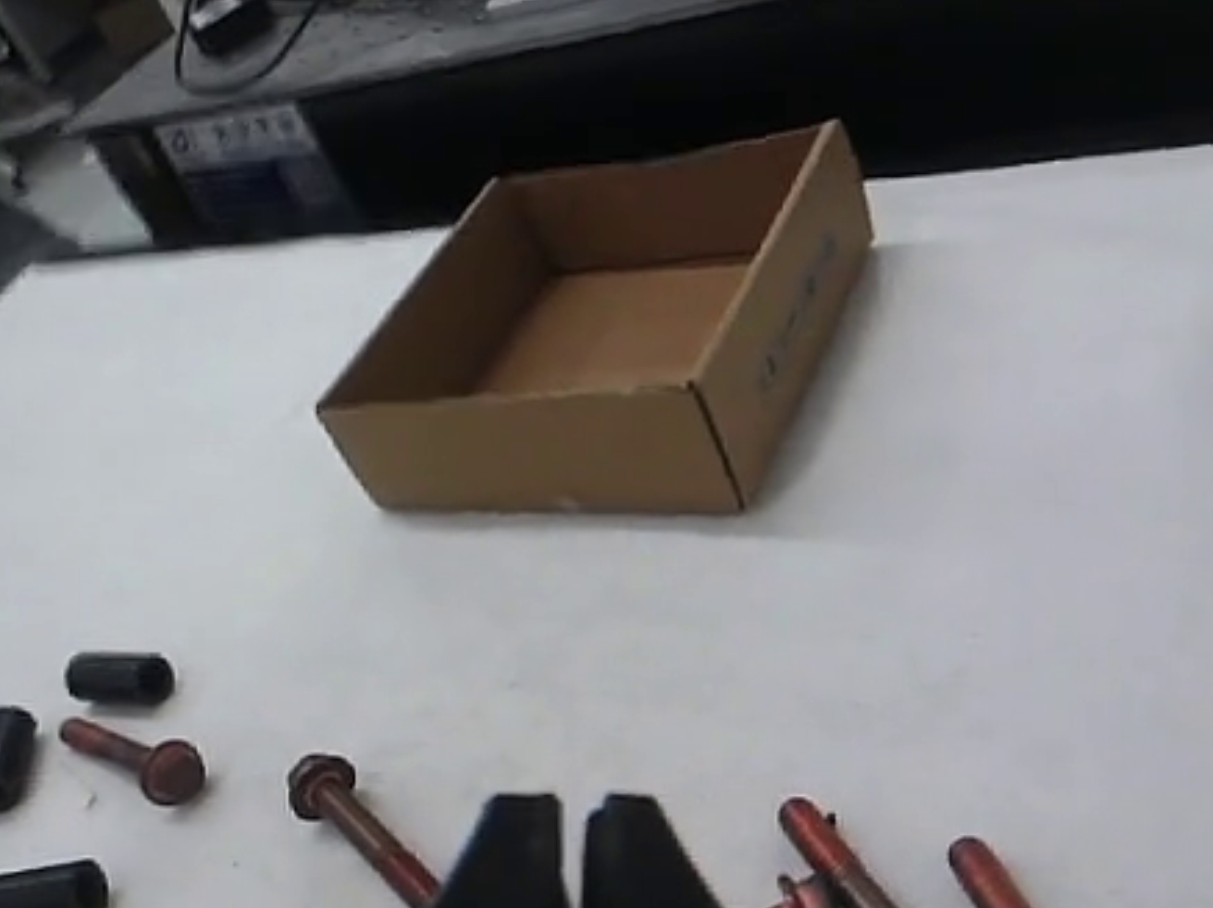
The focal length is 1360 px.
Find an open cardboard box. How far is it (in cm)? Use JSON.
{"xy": [614, 320], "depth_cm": 53.2}
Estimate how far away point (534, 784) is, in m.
0.37
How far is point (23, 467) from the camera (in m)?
0.64
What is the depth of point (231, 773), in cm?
42.1
